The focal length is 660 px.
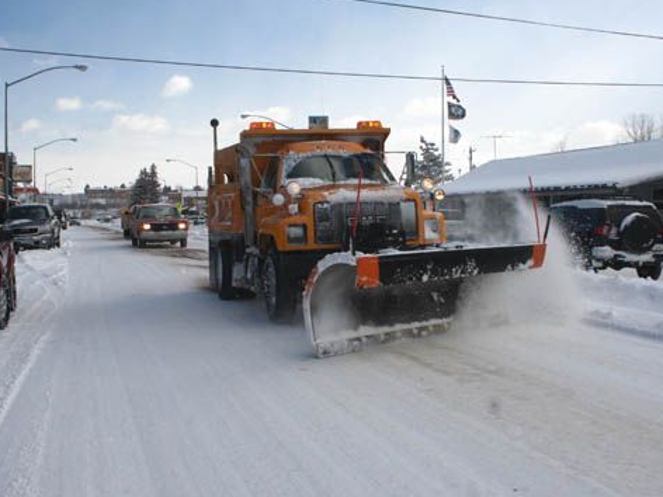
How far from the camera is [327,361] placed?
250 inches

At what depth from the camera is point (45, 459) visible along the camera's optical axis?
13.2ft

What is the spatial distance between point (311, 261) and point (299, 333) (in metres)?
0.86

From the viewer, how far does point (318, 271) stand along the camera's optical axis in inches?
248

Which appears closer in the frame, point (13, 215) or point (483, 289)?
point (483, 289)

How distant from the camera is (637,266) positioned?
44.1ft

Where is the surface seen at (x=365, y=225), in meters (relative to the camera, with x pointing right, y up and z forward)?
(0.42, 0.28, 7.99)

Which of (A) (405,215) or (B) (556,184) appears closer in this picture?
(A) (405,215)

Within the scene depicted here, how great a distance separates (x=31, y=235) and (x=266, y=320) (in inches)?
780

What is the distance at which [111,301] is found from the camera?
11275 mm

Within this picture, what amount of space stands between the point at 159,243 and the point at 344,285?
1010 inches

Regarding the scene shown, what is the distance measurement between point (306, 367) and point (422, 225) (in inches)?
116

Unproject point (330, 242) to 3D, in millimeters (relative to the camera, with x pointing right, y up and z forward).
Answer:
(-9, 76, 7922)

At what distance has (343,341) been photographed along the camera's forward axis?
658cm

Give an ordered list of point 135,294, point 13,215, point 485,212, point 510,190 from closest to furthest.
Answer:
point 135,294 < point 485,212 < point 13,215 < point 510,190

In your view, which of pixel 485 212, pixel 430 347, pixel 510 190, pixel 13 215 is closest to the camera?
pixel 430 347

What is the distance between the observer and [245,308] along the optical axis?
10.2 m

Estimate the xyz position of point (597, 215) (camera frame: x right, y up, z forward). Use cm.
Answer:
(553, 69, 1363)

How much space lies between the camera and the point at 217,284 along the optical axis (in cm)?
1180

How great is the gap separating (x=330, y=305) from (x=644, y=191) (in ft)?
85.7

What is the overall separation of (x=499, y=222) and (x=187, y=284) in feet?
21.7

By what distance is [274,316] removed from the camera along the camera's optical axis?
8304 millimetres

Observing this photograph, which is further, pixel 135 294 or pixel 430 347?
pixel 135 294
